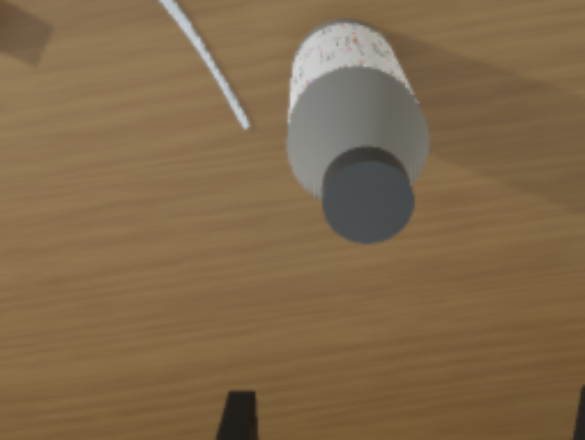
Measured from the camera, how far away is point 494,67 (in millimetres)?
368

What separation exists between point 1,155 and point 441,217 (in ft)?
0.871

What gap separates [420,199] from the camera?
1.335ft

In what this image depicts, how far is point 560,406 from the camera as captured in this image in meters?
0.478

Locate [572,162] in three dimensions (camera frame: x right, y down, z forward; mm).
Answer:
(163, -34, 394)

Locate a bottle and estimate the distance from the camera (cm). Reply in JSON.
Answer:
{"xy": [355, 130], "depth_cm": 23.6}

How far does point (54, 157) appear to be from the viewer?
40.0cm

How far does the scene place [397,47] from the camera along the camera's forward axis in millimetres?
364

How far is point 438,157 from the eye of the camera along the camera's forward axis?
1.293 feet

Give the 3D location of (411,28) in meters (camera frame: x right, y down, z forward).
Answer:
(0.064, -0.104, 0.359)

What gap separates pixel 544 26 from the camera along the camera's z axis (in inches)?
14.07

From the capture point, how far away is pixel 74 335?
459 mm
